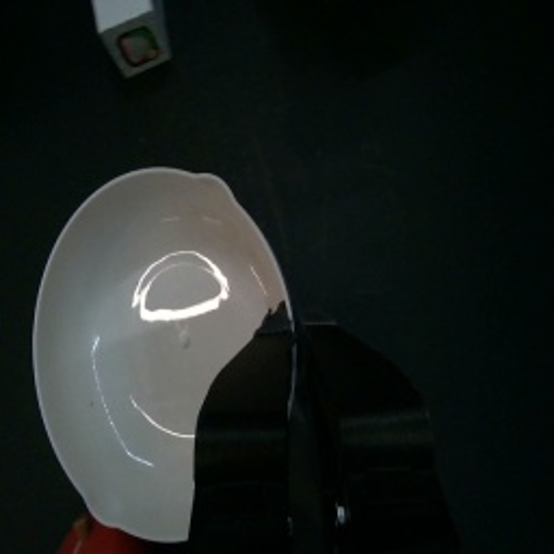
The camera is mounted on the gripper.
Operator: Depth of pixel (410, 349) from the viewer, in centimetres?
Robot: around 19.6 cm
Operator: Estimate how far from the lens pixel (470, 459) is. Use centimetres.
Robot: around 18.9 cm
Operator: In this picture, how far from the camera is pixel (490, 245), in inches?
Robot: around 7.9 in
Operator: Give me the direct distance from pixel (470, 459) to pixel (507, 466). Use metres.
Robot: around 0.020 m
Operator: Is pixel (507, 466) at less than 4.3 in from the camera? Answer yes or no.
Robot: no
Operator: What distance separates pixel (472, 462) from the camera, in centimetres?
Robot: around 18.9 cm
